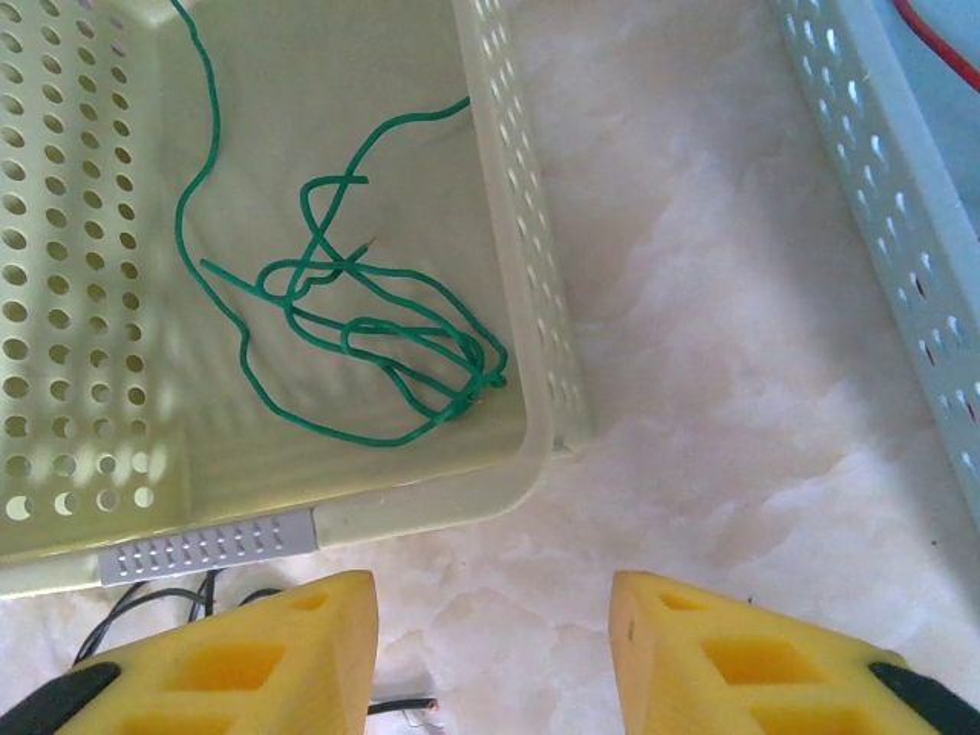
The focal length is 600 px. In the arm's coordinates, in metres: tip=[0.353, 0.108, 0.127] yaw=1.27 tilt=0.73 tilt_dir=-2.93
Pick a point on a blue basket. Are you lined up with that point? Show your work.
Blue basket: pixel (873, 199)
Going straight down, the gripper lands at: (635, 535)
Offset right in the picture ≈ 0.071 m
Offset up in the picture ≈ 0.088 m
Picture right, in the arm's axes = (cos(yaw), sin(yaw)) = (cos(1.27), sin(1.27)) = (0.296, 0.955)
Picture up, in the arm's axes = (-sin(yaw), cos(yaw)) = (-0.955, 0.296)
Move = offset right × picture right + offset up × picture up = 0.071 × (0.296, 0.955) + 0.088 × (-0.955, 0.296) = (-0.063, 0.094) m
New position = tip + move = (0.353, 0.108) + (-0.063, 0.094) = (0.290, 0.202) m
Distance to move = √((-0.063)² + 0.094²) = 0.113 m
Lined up (within 0.02 m)? 0.113 ≥ 0.02, so no
